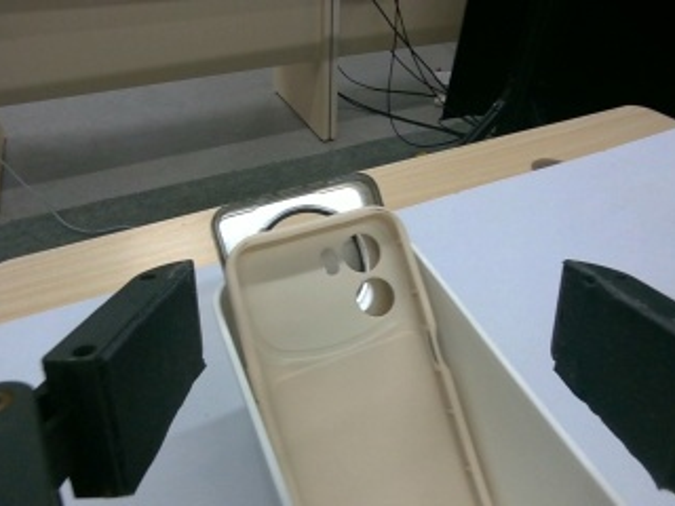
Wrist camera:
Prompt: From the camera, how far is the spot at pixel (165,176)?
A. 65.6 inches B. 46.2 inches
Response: A

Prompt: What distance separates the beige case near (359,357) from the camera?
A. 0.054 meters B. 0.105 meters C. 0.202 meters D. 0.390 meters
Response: C

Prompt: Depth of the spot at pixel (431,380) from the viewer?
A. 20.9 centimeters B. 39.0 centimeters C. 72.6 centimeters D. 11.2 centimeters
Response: A

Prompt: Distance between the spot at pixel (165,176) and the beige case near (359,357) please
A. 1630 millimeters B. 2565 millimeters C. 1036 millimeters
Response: A

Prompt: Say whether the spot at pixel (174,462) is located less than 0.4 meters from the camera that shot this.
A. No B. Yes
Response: B

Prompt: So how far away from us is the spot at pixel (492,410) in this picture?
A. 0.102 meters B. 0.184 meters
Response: B

